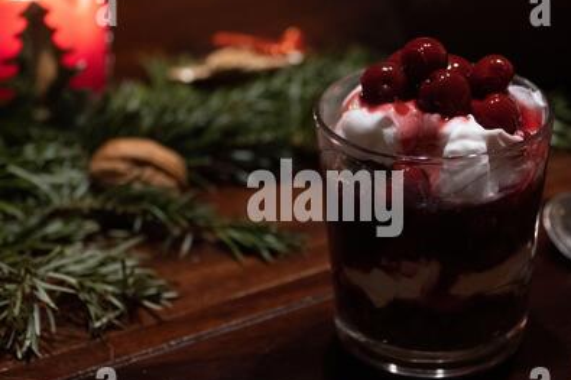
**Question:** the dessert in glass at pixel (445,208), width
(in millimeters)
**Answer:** 69

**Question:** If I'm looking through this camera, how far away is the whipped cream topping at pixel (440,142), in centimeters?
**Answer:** 46.7

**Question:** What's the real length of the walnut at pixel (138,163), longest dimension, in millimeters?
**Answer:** 41

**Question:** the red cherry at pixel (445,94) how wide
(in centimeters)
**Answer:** 1.8

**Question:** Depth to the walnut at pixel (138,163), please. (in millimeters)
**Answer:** 607

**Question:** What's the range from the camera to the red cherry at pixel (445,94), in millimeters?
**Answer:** 464

